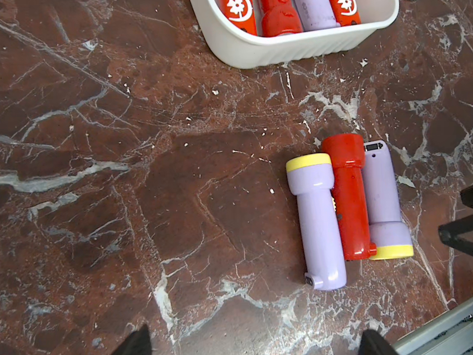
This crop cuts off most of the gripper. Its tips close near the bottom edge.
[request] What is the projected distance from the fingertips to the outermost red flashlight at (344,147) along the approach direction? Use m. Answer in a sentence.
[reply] To be level with the outermost red flashlight at (344,147), the gripper must still advance 0.23 m.
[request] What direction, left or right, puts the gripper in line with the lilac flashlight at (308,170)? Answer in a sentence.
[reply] To grasp the lilac flashlight at (308,170), the jaws have to slide right.
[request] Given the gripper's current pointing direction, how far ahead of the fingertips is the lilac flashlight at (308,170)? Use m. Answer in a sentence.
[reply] Looking down the gripper's axis, the fingertips are behind the lilac flashlight at (308,170) by 0.20 m.
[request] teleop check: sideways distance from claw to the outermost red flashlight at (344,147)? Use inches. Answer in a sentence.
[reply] Taken left-right from the claw, the outermost red flashlight at (344,147) is located 4 in to the right.
